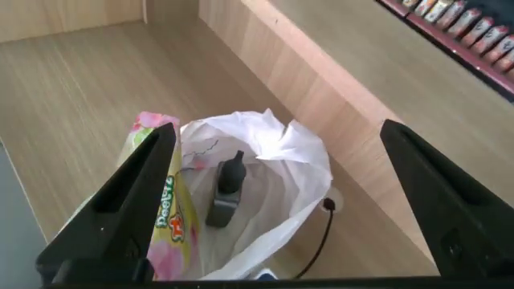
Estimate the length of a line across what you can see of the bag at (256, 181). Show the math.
True span: about 19.9 cm
Endpoints: (256, 112), (257, 264)
Apparent span = sqrt((257 - 256)^2 + (264 - 112)^2) = 152 px
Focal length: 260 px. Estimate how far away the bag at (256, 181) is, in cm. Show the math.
Depth = focal length * true span / apparent span = 260 * 19.9 / 152 = 34.0 cm
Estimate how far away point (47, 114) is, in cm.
43.2
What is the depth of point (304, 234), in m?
0.451
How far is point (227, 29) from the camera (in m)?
0.605
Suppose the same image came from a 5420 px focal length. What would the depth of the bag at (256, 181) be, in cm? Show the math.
Depth = focal length * true span / apparent span = 5420 * 19.9 / 152 = 709.6 cm
